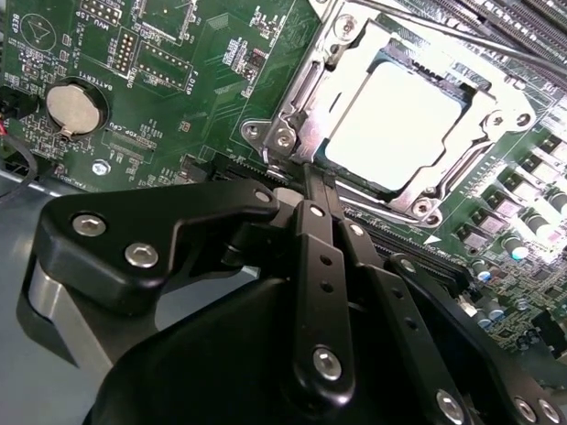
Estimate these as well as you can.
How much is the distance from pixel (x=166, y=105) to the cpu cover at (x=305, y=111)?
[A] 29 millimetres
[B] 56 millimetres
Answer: [B] 56 millimetres
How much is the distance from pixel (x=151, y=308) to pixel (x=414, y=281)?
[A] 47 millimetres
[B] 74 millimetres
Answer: [B] 74 millimetres
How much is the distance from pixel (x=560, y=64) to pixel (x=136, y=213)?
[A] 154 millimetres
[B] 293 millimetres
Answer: [A] 154 millimetres
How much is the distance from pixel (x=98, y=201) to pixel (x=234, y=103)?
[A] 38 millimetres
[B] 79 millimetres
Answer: [B] 79 millimetres
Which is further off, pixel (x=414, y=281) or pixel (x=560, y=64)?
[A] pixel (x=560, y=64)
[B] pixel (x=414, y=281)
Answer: [A] pixel (x=560, y=64)
